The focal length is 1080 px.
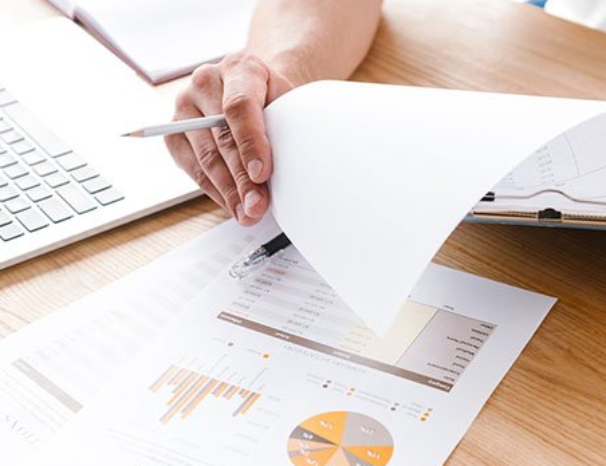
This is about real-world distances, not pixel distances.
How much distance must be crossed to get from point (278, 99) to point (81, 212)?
0.20 m

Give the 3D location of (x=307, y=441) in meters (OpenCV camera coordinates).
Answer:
(0.00, 0.14, 0.71)

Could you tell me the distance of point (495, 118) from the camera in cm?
77

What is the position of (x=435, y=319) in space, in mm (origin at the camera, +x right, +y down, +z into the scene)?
(100, 65, 811)

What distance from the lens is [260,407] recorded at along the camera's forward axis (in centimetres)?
74

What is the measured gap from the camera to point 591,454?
2.29 ft

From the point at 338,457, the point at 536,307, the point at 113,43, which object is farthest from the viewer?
the point at 113,43

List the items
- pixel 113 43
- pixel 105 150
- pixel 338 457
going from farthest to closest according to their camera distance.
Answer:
1. pixel 113 43
2. pixel 105 150
3. pixel 338 457

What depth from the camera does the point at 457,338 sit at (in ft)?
2.60

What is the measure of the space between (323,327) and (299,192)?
0.10 meters

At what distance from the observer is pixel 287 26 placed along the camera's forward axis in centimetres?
112

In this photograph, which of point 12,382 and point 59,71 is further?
point 59,71

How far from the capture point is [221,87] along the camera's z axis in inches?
37.2

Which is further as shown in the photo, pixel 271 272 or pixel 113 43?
pixel 113 43

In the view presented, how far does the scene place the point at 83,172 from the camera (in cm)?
99

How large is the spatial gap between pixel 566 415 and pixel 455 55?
0.54 meters

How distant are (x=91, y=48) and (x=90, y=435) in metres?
0.59

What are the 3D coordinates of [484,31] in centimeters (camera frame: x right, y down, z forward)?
(20, -23, 121)

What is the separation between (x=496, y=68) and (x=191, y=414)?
1.88 ft

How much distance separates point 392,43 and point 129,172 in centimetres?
37

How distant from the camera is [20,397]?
2.51 ft

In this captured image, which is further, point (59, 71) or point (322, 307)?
point (59, 71)

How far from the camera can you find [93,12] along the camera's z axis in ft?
4.10
